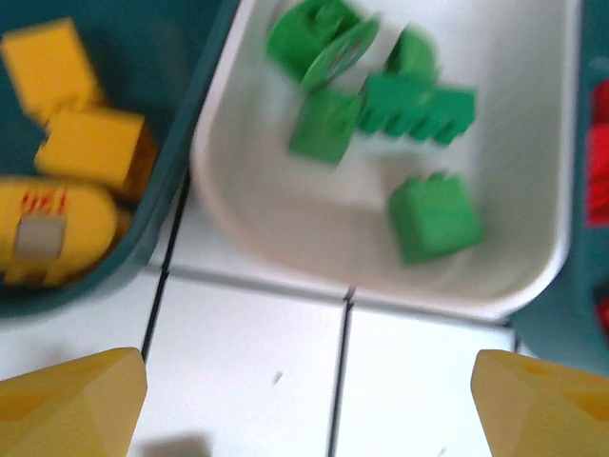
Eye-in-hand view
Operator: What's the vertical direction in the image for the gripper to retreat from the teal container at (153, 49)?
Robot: down
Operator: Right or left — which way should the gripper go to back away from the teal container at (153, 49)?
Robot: right
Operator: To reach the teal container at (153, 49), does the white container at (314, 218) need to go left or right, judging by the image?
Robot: left
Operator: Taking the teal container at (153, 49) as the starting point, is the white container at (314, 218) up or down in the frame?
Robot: down
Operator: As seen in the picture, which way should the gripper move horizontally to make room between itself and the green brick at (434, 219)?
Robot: left
